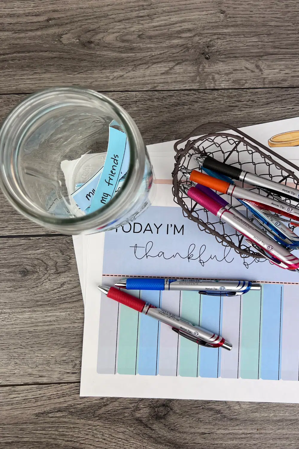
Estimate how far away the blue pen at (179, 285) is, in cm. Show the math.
Edge pixels: (114, 285), (261, 288)
Actual size across the view ≈ 18.4 cm
Size in the image = sqrt((261 - 114)^2 + (288 - 285)^2) = 147 px
Focal length ≈ 340 px
Distance from the camera = focal length * actual size / size in the image = 340 * 18.4 / 147 = 42.6 cm
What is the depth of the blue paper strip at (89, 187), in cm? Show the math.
Edge pixels: (102, 167), (86, 213)
Actual size across the view ≈ 5.4 cm
Size in the image = sqrt((102 - 86)^2 + (213 - 167)^2) = 49 px
Distance from the camera = focal length * actual size / size in the image = 340 * 5.4 / 49 = 37.5 cm
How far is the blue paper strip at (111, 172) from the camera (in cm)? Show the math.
Edge pixels: (114, 121), (93, 212)
Actual size across the view ≈ 8.6 cm
Size in the image = sqrt((114 - 93)^2 + (212 - 121)^2) = 93 px
Distance from the camera = focal length * actual size / size in the image = 340 * 8.6 / 93 = 31.4 cm
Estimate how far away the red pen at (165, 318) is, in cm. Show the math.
Edge pixels: (98, 287), (230, 350)
Actual size across the view ≈ 18.4 cm
Size in the image = sqrt((230 - 98)^2 + (350 - 287)^2) = 146 px
Distance from the camera = focal length * actual size / size in the image = 340 * 18.4 / 146 = 42.8 cm
